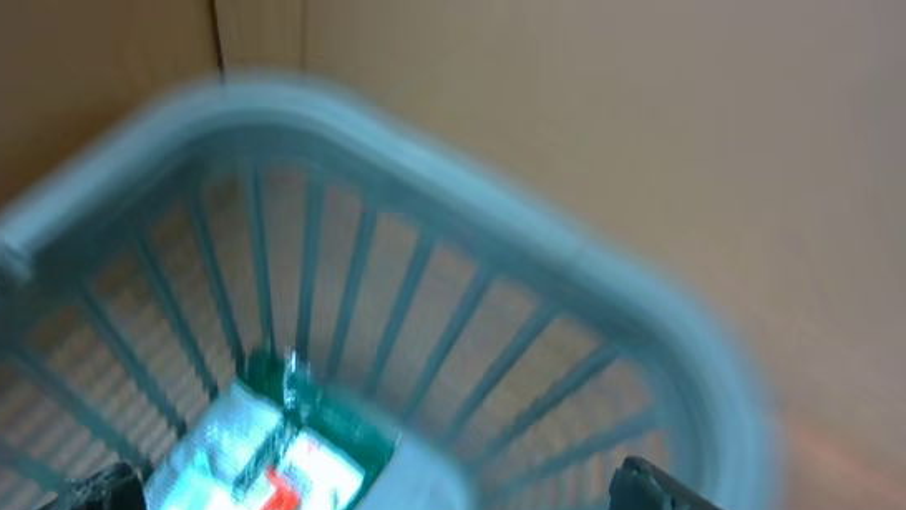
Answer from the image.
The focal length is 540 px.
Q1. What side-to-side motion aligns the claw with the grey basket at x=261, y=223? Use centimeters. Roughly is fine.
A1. left 7

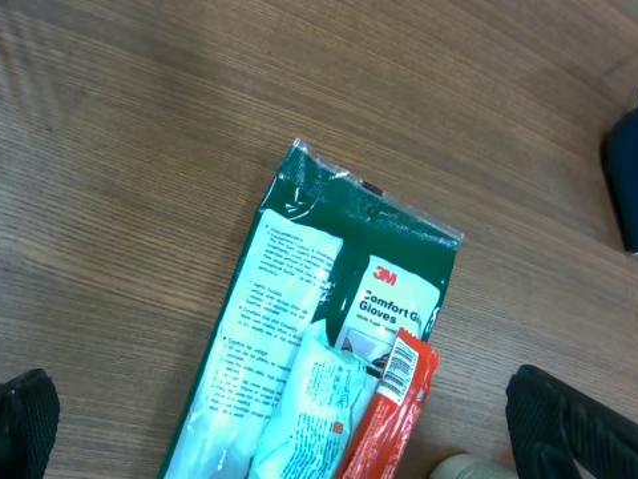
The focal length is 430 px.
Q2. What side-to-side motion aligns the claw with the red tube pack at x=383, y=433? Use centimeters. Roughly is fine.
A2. right 5

